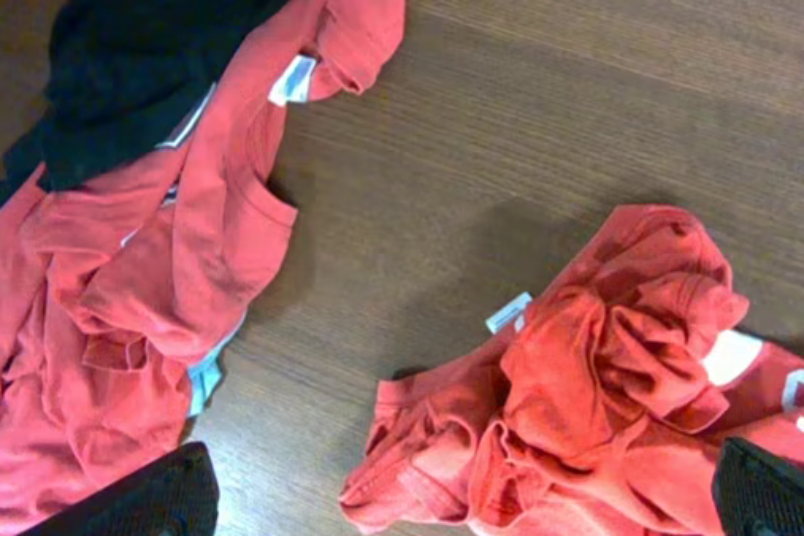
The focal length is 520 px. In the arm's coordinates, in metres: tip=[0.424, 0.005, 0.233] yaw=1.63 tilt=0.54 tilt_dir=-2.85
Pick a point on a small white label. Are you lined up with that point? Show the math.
Small white label: at (289, 89)
Going straight down, the gripper lands at: (511, 377)
Error right in the image ≈ -0.158 m
Error up in the image ≈ 0.187 m
Image right, in the arm's axes = (cos(yaw), sin(yaw)) = (cos(1.63), sin(1.63)) = (-0.059, 0.998)
Image up, in the arm's axes = (-sin(yaw), cos(yaw)) = (-0.998, -0.059)
Move = error right * image right + error up * image up = -0.158 * (-0.059, 0.998) + 0.187 * (-0.998, -0.059) = (-0.177, -0.169) m
Target = tip + move = (0.424, 0.005) + (-0.177, -0.169) = (0.247, -0.164) m
Distance to move = sqrt((-0.177)^2 + (-0.169)^2) = 0.245 m
Lined up (within 0.02 m)? 0.245 >= 0.02, so no
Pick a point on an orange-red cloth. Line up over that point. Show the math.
Orange-red cloth: at (543, 444)
Going straight down, the gripper lands at: (511, 377)
Error right in the image ≈ 0.016 m
Error up in the image ≈ -0.032 m
Image right, in the arm's axes = (cos(yaw), sin(yaw)) = (cos(1.63), sin(1.63)) = (-0.059, 0.998)
Image up, in the arm's axes = (-sin(yaw), cos(yaw)) = (-0.998, -0.059)
Move = error right * image right + error up * image up = 0.016 * (-0.059, 0.998) + (-0.032) * (-0.998, -0.059) = (0.031, 0.018) m
Target = tip + move = (0.424, 0.005) + (0.031, 0.018) = (0.455, 0.023) m
Distance to move = sqrt(0.031^2 + 0.018^2) = 0.036 m
Lined up already (within 0.02 m)? 0.036 >= 0.02, so no
